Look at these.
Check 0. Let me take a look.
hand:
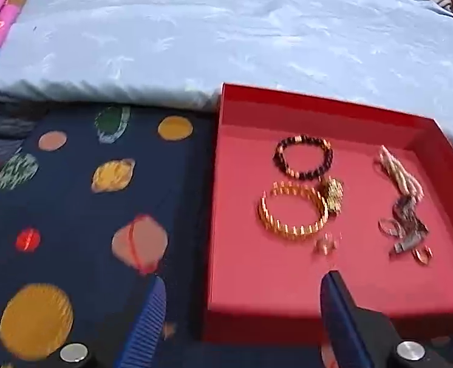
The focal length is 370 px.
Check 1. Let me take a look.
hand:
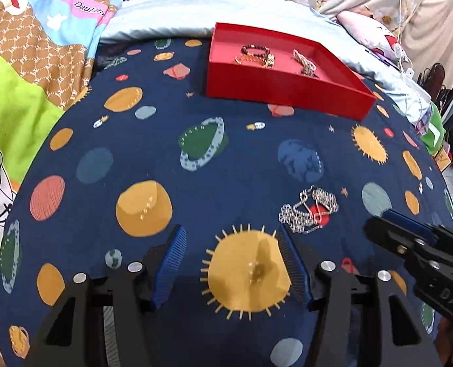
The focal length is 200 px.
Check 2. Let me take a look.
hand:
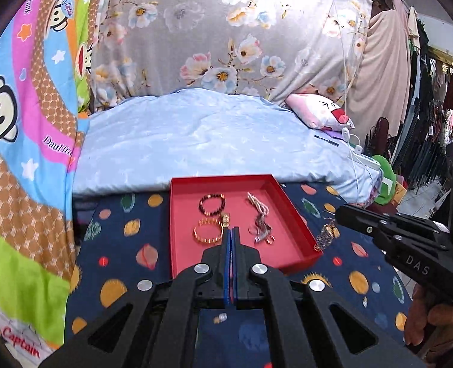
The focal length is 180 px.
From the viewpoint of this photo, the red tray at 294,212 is 356 mm away.
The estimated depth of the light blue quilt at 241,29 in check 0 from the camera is 506 mm.
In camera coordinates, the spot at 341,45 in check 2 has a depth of 770 mm.
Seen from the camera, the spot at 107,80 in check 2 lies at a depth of 801 mm.
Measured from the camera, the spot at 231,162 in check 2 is 507 mm away.
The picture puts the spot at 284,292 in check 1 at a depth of 125 mm.
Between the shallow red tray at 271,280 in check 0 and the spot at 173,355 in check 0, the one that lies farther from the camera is the shallow red tray at 271,280 in check 0.
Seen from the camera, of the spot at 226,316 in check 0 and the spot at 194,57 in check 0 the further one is the spot at 194,57 in check 0.
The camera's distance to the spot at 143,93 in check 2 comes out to 955 mm.
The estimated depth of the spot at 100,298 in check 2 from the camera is 199 mm.
